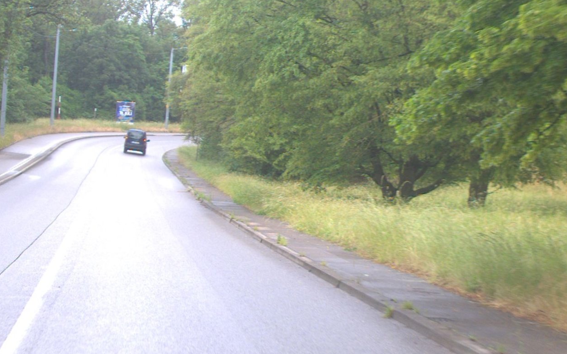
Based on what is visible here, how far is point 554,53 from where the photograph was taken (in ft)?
49.3

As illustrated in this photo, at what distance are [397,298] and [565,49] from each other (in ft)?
11.3

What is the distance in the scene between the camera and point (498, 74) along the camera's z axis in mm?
15037

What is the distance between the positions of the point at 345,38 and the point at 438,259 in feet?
73.9

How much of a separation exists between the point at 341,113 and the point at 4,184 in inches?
506

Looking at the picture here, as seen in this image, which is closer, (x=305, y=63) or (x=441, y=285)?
(x=441, y=285)

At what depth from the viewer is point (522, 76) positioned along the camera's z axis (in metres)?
16.2

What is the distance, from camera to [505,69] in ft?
49.3

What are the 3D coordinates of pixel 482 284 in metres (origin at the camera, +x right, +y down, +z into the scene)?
(2.46, 1.32, 19.22)

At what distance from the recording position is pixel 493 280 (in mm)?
18456

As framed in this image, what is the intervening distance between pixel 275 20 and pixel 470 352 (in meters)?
35.6

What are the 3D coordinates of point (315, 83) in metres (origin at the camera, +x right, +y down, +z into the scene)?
(0.95, -2.72, 45.87)

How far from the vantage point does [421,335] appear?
14751 millimetres

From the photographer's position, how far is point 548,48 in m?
15.0

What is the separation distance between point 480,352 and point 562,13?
326 centimetres

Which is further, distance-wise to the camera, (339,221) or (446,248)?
(339,221)

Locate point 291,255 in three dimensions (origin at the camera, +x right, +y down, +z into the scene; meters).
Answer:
(0.14, 1.37, 27.36)

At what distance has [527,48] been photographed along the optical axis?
14.8 metres

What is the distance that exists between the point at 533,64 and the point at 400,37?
101 ft

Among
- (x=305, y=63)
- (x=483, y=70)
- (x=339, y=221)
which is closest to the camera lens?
(x=483, y=70)

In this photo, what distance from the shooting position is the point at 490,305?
17.7 m

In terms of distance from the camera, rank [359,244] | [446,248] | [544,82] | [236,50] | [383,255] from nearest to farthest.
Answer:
1. [544,82]
2. [446,248]
3. [383,255]
4. [359,244]
5. [236,50]

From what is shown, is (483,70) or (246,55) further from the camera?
(246,55)
